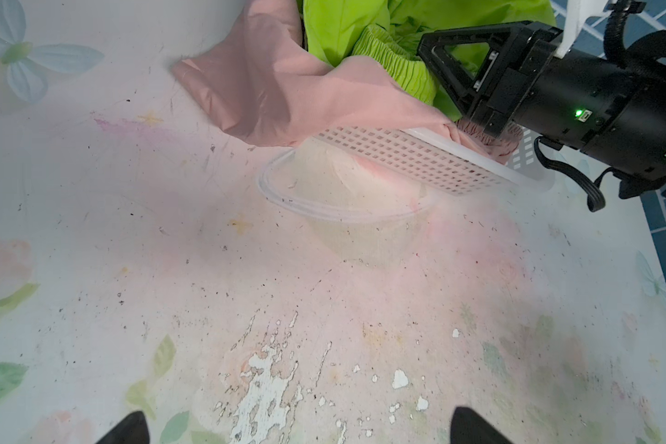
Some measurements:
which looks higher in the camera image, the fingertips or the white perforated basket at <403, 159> the white perforated basket at <403, 159>
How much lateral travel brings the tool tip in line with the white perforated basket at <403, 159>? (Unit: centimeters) 13.2 cm right
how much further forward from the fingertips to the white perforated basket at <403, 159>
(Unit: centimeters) roughly 31.4 cm
